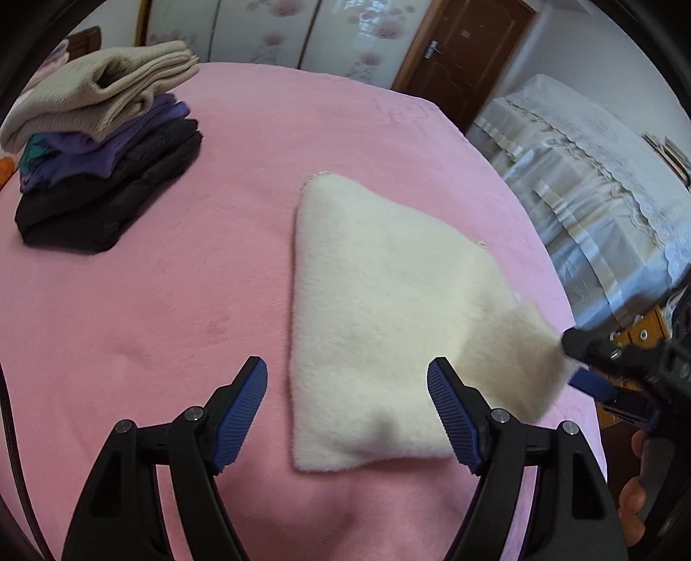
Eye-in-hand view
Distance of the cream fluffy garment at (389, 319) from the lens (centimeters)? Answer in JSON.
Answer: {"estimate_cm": 22.1}
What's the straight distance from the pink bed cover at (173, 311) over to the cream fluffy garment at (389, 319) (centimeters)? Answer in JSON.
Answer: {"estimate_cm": 20.3}
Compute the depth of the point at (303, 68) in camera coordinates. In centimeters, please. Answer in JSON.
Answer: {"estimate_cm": 136.9}
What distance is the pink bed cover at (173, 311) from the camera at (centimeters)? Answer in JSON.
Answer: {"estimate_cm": 22.0}
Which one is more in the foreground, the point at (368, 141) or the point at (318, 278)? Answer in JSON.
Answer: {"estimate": "point at (318, 278)"}
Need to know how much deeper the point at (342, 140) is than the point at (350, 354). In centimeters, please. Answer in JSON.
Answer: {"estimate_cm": 32.0}
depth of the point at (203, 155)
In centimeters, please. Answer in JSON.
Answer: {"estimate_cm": 37.7}
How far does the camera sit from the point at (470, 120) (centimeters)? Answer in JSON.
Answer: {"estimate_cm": 217.7}
